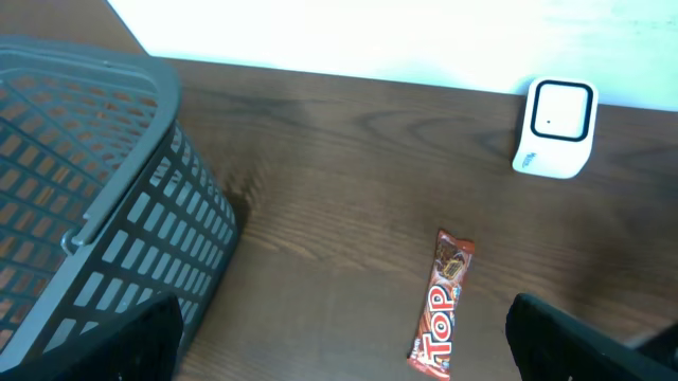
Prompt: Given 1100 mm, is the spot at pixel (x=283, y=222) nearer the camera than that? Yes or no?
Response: Yes.

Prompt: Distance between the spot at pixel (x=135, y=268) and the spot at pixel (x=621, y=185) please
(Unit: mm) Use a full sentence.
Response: The spot at pixel (x=135, y=268) and the spot at pixel (x=621, y=185) sit about 622 mm from each other.

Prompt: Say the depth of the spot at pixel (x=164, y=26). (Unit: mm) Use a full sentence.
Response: The spot at pixel (x=164, y=26) appears at a camera distance of 672 mm.

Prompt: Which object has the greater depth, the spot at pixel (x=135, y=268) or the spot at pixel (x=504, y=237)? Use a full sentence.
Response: Between the spot at pixel (x=504, y=237) and the spot at pixel (x=135, y=268), the one that lies farther from the camera is the spot at pixel (x=504, y=237).

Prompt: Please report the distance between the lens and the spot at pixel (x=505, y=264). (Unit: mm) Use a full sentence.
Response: The z-distance from the camera to the spot at pixel (x=505, y=264) is 463 mm.

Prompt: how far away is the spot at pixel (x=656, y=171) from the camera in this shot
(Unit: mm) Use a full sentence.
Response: From the viewpoint of this photo, the spot at pixel (x=656, y=171) is 494 mm away.

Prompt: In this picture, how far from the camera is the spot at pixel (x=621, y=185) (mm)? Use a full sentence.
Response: In camera coordinates, the spot at pixel (x=621, y=185) has a depth of 492 mm.

